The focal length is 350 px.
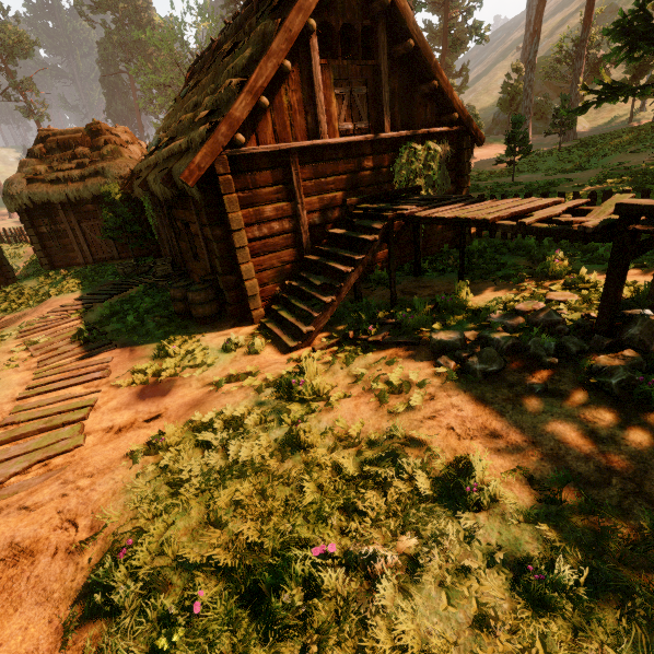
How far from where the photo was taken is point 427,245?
11.3 meters

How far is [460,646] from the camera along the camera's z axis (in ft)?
7.83

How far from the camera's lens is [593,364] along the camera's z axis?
423 cm

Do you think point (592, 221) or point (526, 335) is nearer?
point (592, 221)

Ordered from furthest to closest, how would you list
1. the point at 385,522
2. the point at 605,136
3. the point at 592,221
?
1. the point at 605,136
2. the point at 592,221
3. the point at 385,522

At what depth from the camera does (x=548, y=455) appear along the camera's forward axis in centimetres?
349

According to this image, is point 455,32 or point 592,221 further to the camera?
point 455,32

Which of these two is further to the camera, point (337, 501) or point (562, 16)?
point (562, 16)

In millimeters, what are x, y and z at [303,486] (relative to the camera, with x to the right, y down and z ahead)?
(-249, 1686, 3707)

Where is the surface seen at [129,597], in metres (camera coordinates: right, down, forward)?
(-1.56, 2.14, 2.77)

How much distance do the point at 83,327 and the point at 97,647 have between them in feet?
25.8

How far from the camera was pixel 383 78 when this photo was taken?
8.94 meters

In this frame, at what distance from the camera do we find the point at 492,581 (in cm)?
269

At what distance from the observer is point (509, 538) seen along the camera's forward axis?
2.93 metres

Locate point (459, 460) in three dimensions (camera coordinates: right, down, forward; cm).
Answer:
(137, 138, 361)

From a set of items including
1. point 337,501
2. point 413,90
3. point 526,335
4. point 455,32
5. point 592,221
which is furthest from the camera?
point 455,32

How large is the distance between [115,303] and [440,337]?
35.0 ft

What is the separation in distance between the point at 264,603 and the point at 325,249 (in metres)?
6.40

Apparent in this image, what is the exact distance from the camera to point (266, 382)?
221 inches

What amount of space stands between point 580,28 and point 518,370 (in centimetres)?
7827

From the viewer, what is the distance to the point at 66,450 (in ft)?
16.2

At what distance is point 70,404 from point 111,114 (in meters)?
81.9

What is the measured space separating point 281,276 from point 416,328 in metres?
3.99
